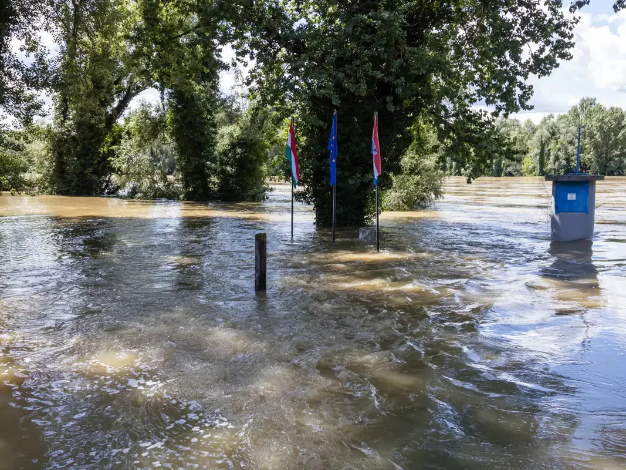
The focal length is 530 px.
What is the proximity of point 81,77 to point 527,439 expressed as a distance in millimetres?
22111

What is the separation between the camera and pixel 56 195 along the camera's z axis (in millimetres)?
39813

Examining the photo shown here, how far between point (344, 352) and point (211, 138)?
27.4 metres

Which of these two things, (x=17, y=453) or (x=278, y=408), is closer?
(x=17, y=453)

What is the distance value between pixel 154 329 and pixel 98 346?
2.82 feet

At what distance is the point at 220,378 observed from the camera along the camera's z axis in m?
5.64

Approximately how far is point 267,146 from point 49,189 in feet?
64.6

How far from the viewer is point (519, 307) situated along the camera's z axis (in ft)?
27.6

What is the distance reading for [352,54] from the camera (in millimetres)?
16549

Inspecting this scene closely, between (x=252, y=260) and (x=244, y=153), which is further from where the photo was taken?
(x=244, y=153)

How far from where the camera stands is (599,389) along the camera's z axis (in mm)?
5342

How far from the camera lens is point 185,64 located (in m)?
20.2

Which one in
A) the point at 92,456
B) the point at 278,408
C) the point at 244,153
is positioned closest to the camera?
the point at 92,456

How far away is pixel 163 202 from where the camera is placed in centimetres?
3304

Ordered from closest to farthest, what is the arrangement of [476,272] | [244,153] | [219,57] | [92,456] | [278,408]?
[92,456] < [278,408] < [476,272] < [219,57] < [244,153]

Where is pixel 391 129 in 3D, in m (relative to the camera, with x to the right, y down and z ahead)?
(2.73, -3.68, 18.43)

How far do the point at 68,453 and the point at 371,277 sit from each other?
7.63 metres

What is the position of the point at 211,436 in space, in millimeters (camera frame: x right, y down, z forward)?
(-851, 1689, 4400)

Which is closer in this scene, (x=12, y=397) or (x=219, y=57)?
(x=12, y=397)

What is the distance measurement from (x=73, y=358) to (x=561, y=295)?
7.72 meters

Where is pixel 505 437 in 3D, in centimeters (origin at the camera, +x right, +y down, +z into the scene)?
(160, 168, 439)

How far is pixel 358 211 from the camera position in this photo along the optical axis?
19508 mm

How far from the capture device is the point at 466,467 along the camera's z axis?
13.0ft
